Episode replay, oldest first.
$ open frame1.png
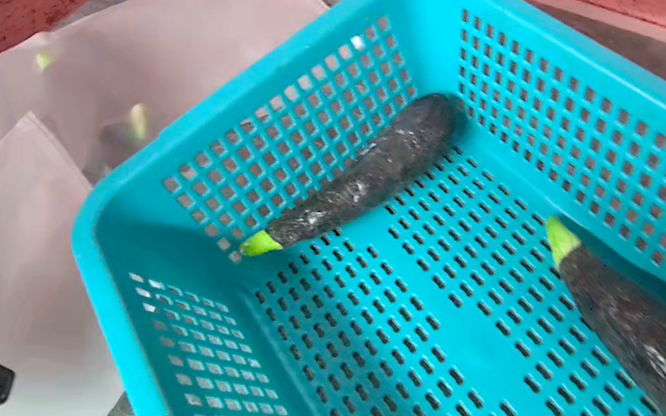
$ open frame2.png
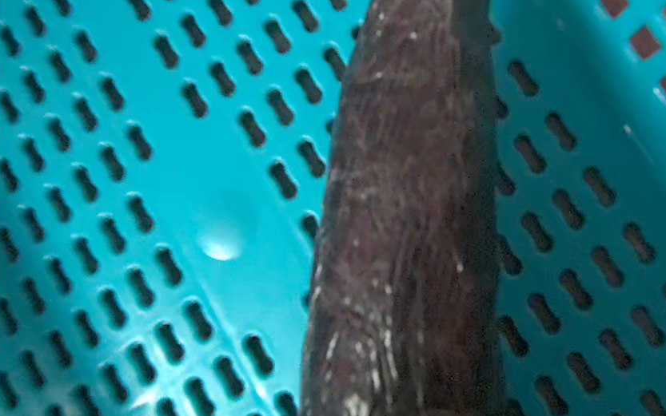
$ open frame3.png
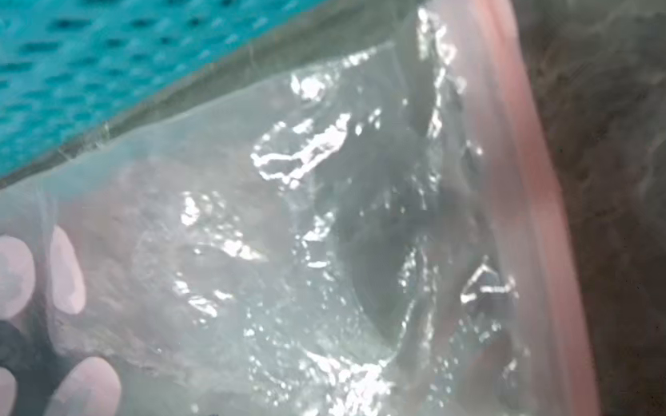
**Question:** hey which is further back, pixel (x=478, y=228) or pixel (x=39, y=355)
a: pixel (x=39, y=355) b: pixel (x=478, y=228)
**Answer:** a: pixel (x=39, y=355)

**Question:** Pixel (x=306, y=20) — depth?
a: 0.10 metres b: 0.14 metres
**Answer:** b: 0.14 metres

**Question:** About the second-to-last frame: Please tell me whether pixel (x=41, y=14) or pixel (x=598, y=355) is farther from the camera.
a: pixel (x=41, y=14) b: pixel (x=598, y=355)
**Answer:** a: pixel (x=41, y=14)

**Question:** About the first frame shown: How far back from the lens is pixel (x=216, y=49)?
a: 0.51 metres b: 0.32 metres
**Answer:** a: 0.51 metres

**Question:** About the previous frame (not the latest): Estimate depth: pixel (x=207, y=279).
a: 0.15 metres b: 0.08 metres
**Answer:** a: 0.15 metres

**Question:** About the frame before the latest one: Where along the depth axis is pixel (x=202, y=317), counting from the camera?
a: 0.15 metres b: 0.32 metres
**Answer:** a: 0.15 metres

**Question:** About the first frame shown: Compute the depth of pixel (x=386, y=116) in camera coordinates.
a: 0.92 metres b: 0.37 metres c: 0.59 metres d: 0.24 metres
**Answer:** b: 0.37 metres

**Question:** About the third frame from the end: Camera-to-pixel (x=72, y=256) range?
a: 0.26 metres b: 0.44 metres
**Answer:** b: 0.44 metres

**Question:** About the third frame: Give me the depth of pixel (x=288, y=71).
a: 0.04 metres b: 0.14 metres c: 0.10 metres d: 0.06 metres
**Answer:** b: 0.14 metres

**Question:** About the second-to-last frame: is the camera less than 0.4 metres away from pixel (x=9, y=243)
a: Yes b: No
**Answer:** a: Yes

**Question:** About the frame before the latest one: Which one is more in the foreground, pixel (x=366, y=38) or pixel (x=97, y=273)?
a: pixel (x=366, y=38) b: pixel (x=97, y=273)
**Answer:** a: pixel (x=366, y=38)

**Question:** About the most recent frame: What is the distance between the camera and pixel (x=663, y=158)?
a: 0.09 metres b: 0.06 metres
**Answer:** a: 0.09 metres

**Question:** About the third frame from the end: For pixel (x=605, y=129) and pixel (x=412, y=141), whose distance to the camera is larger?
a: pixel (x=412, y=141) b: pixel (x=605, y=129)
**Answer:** a: pixel (x=412, y=141)

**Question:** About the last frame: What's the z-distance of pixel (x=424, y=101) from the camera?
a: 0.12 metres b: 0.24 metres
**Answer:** a: 0.12 metres

